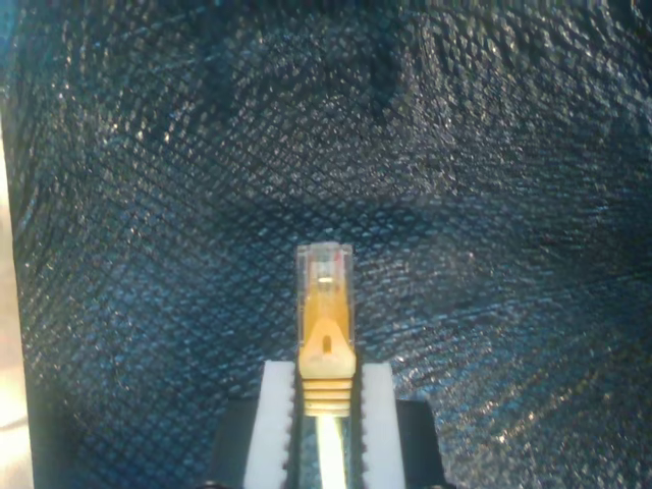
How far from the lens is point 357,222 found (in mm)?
434

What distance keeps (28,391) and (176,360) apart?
0.10 metres

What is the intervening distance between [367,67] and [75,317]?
0.878 ft

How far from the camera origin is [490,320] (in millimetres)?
426

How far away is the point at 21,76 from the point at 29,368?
0.20 m

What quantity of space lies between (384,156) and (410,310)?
0.358ft

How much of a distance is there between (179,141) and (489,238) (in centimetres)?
22.8

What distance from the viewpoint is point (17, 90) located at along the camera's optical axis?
1.449 feet

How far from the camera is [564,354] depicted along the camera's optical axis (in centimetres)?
42.2

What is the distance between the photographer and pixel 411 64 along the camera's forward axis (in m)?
0.44

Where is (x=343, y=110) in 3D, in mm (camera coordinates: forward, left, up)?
(440, -7, 94)

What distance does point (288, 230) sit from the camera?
0.43 m

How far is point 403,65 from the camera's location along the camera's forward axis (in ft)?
1.45

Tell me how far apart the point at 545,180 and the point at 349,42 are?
6.65 inches

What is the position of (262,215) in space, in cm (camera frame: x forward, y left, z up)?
(43.5, 5.0, 1.9)

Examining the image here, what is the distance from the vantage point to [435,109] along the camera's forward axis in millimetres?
440

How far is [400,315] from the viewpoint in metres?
0.43

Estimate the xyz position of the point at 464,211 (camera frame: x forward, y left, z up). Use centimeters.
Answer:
(43.5, -9.1, 2.2)
